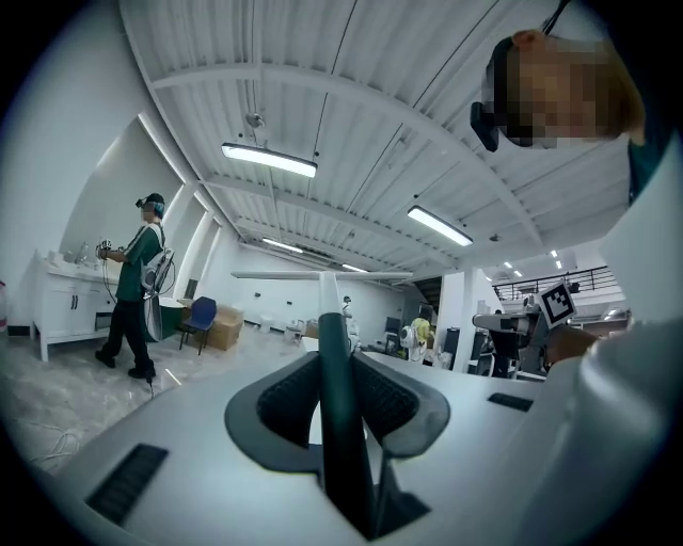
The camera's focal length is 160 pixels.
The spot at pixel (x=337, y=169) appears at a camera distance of 1.91 meters.
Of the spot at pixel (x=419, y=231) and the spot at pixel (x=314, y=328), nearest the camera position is the spot at pixel (x=419, y=231).
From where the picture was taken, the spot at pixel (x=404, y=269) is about 4.98 meters away.
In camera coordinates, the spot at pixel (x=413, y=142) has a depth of 1.29 meters.
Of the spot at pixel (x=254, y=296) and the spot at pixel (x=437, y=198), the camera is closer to the spot at pixel (x=437, y=198).
